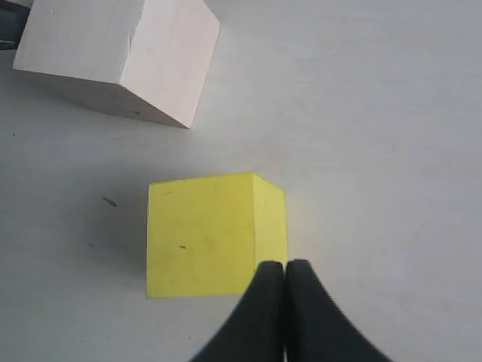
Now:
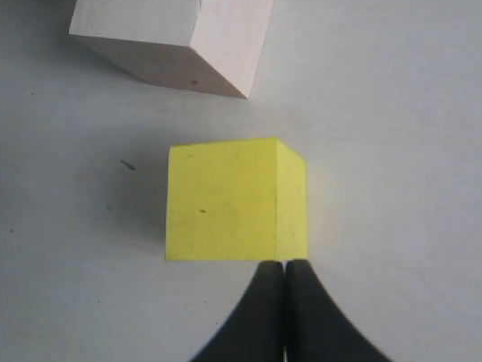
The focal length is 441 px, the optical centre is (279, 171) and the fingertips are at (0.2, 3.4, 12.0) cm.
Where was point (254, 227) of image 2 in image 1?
[233, 260]
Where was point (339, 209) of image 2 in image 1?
[318, 238]
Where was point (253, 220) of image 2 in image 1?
[232, 254]
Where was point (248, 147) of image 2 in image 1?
[225, 182]
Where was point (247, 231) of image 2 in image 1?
[227, 265]
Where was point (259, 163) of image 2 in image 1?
[236, 198]
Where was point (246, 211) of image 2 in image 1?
[225, 246]
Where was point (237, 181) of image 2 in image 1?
[216, 216]
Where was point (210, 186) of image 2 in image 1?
[188, 222]
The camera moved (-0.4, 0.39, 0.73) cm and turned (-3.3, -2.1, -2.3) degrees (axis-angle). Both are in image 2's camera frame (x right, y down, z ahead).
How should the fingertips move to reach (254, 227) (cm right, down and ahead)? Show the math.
Match in image 1: (233, 260)
Lens distortion: small
With the camera's turn undone = (233, 260) rotated by (3.3, 2.1, 2.3) degrees = (247, 232)
Parallax in x = 247 - 254 = -7 px, too small to triangulate
Depth: about 21.2 cm
Right of the camera = (x - centre x) * depth / focal length = (254 - 279) * 21.2 / 441 = -1.2 cm
Down from the camera = (y - centre y) * depth / focal length = (227 - 171) * 21.2 / 441 = 2.7 cm
From the fingertips = (right, down, depth) - fingertips = (-1.2, 2.7, 21.2) - (0.2, 3.4, 12.0) = (-1.4, -0.7, 9.2) cm
If I closed now, would that point be between the fingertips? no
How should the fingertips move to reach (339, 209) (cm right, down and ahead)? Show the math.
Match in image 1: (318, 238)
Lens distortion: small
With the camera's turn undone = (318, 238) rotated by (3.3, 2.1, 2.3) degrees = (332, 214)
Parallax in x = 332 - 339 = -7 px, too small to triangulate
Depth: about 26.4 cm
Right of the camera = (x - centre x) * depth / focal length = (339 - 279) * 26.4 / 441 = 3.6 cm
Down from the camera = (y - centre y) * depth / focal length = (209 - 171) * 26.4 / 441 = 2.3 cm
From the fingertips = (right, down, depth) - fingertips = (3.6, 2.3, 26.4) - (0.2, 3.4, 12.0) = (3.4, -1.1, 14.4) cm
If I closed now, would that point be between the fingertips? no
